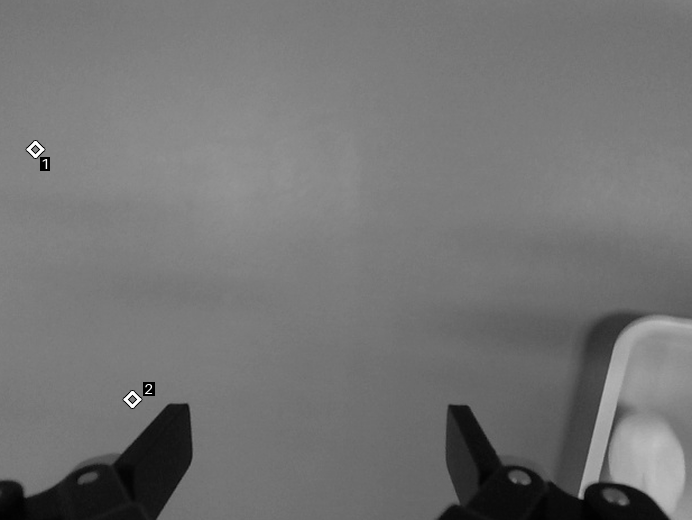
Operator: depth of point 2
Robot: 53.0 cm.
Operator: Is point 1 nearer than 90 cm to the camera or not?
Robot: Yes.
